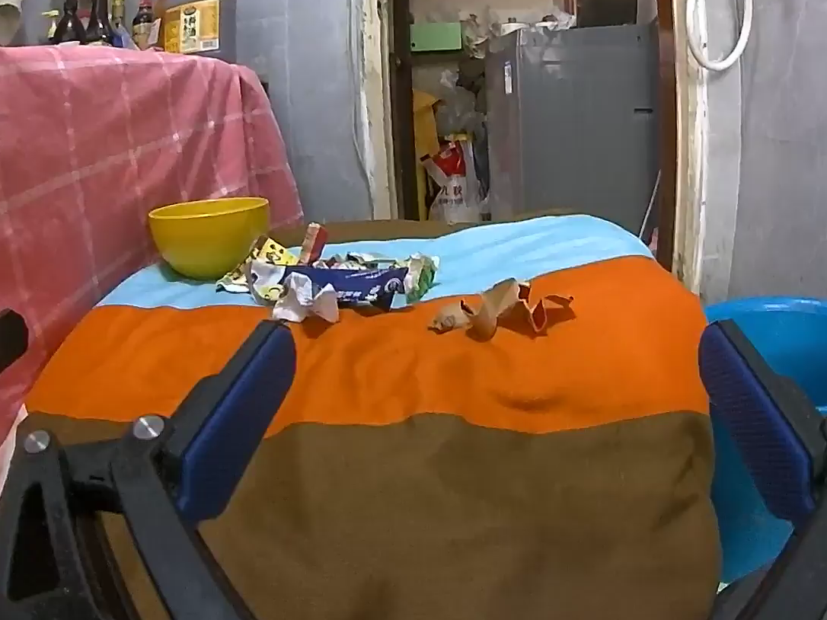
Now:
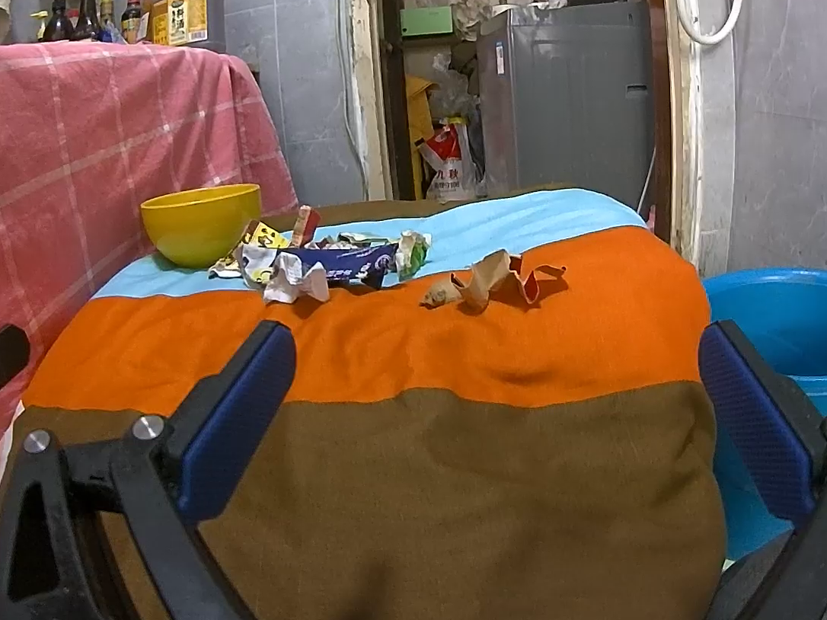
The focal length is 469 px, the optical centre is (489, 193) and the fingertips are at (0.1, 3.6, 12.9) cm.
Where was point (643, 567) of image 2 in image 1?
[642, 590]
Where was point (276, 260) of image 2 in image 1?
[286, 278]
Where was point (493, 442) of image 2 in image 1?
[499, 467]
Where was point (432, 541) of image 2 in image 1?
[441, 563]
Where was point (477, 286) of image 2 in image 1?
[485, 313]
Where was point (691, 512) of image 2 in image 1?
[689, 537]
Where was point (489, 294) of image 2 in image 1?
[497, 321]
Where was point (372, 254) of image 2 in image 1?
[382, 277]
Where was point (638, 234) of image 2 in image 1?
[643, 264]
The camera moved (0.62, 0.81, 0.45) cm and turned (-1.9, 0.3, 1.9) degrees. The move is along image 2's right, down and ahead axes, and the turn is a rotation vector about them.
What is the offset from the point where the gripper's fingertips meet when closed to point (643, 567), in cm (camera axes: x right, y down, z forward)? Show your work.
Match in image 1: (642, 590)
Lens distortion: too large to triangulate
Estimated depth ~ 13.5 cm
Right of the camera ~ 6.2 cm
Down from the camera ~ 15.0 cm
From the fingertips = (right, down, depth) - fingertips = (6.2, 15.0, 13.5) - (0.1, 3.6, 12.9) = (6.1, 11.4, 0.6) cm
Between the fingers? no
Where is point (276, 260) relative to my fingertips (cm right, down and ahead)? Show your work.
Match in image 1: (286, 278)
Lens distortion: too large to triangulate
Estimated depth ~ 28.5 cm
Right of the camera ~ -14.1 cm
Down from the camera ~ 4.4 cm
From the fingertips = (right, down, depth) - fingertips = (-14.1, 4.4, 28.5) - (0.1, 3.6, 12.9) = (-14.2, 0.8, 15.6) cm
Between the fingers? no
